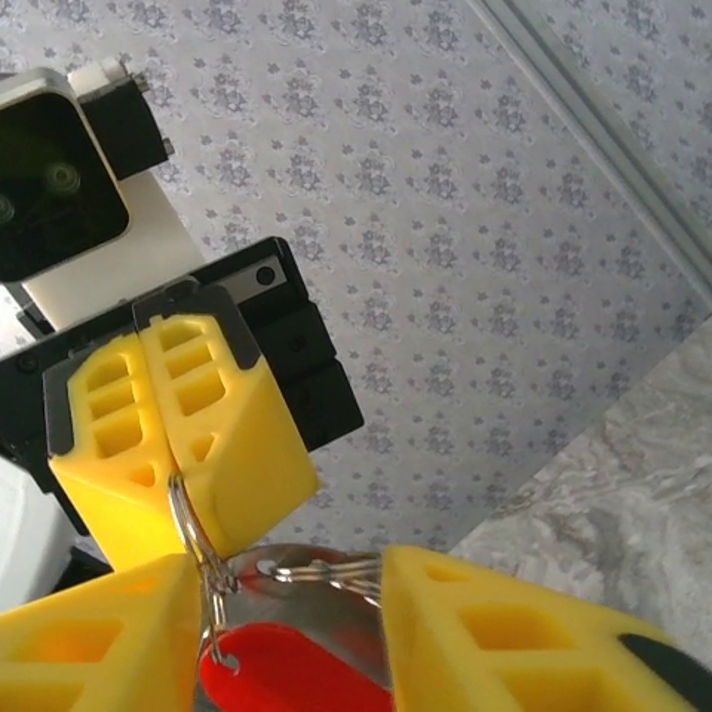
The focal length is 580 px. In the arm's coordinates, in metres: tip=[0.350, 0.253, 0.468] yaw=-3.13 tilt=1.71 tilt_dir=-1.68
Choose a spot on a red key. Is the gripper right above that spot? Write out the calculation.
Red key: pixel (282, 671)
Spot straight below the gripper: (360, 641)
Offset right in the picture ~ -0.015 m
Offset up in the picture ~ 0.001 m
Picture right, in the arm's axes = (cos(yaw), sin(yaw)) = (cos(-3.13), sin(-3.13)) = (-1.000, -0.012)
Picture up, in the arm's axes = (-sin(yaw), cos(yaw)) = (0.012, -1.000)
Move = offset right * picture right + offset up * picture up = -0.015 * (-1.000, -0.012) + 0.001 * (0.012, -1.000) = (0.015, -0.001) m
Target = tip + move = (0.350, 0.253) + (0.015, -0.001) = (0.365, 0.252) m
Length of the move = sqrt(0.015**2 + (-0.001)**2) = 0.015 m
Lined up (within 0.02 m)? 0.015 < 0.02, so yes
